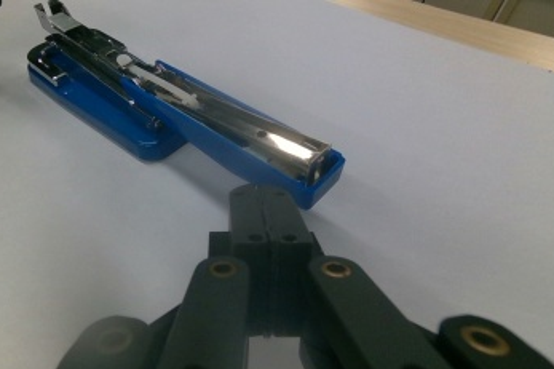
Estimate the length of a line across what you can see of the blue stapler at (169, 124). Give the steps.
True size ≈ 4.6 cm
Endpoints: (150, 160), (194, 78)
Size in pixels = √((194 - 150)² + (160 - 78)²) = 93 px
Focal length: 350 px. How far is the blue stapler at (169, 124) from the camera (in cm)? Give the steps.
Depth = focal length · true size / size in pixels = 350 · 4.6 / 93 = 17.3 cm
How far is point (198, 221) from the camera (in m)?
0.155
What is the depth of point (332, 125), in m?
0.193
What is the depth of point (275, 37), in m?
0.257
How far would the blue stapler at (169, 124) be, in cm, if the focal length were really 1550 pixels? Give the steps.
Depth = focal length · true size / size in pixels = 1550 · 4.6 / 93 = 76.7 cm
